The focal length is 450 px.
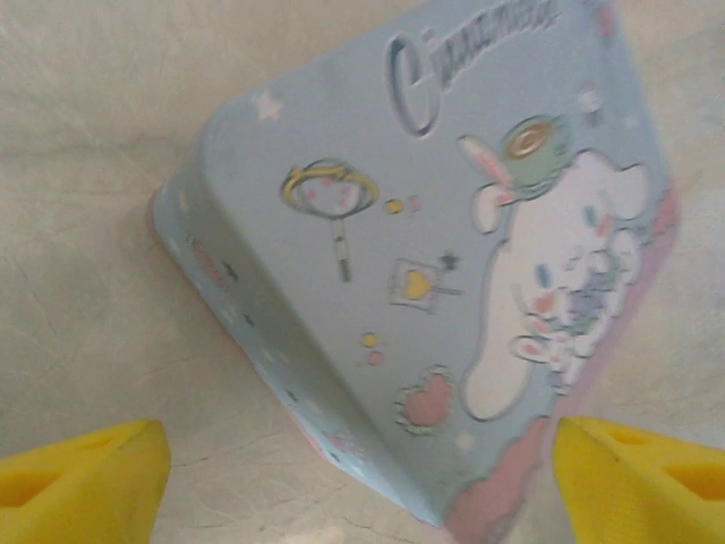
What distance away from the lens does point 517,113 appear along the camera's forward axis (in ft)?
0.422

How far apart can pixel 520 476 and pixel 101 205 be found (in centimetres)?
14.7

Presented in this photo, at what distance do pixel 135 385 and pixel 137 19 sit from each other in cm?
11.7

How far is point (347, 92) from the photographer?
0.096 m

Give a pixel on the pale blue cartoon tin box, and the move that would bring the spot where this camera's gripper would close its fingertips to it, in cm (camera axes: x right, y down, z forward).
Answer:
(453, 227), offset (2.4, -4.7, 2.0)

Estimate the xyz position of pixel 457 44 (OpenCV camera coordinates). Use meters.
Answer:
(0.027, -0.060, 0.116)

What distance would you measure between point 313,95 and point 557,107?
0.291 feet

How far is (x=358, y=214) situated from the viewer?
0.097 m

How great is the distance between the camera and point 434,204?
109 mm

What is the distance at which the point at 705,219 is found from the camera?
1.313ft

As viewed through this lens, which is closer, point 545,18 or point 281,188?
point 281,188

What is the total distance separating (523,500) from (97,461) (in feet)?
0.360

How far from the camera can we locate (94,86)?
0.443 feet

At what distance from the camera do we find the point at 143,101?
142 millimetres

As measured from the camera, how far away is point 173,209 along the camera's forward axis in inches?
4.29

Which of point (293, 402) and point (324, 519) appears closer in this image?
point (293, 402)

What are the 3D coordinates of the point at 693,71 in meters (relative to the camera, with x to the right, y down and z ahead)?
(0.305, -0.182, 0.397)

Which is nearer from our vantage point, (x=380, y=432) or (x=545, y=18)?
(x=380, y=432)
